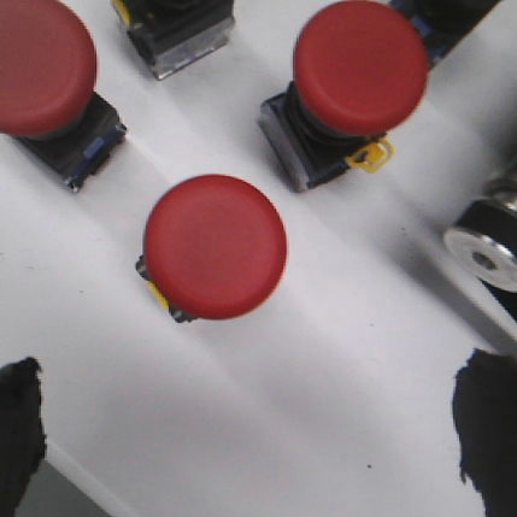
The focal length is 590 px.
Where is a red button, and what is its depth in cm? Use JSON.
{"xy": [215, 238], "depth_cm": 15.4}
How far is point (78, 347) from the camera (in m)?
0.218
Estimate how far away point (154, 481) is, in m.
0.217
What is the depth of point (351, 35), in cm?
16.3
